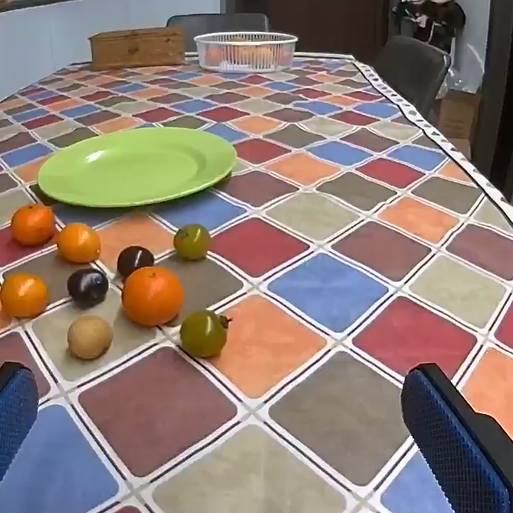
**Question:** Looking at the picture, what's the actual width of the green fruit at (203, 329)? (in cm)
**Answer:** ~2.8 centimeters.

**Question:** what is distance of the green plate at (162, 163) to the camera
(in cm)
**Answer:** ~50.3 centimeters.

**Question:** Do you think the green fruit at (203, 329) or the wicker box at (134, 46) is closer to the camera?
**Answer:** The green fruit.

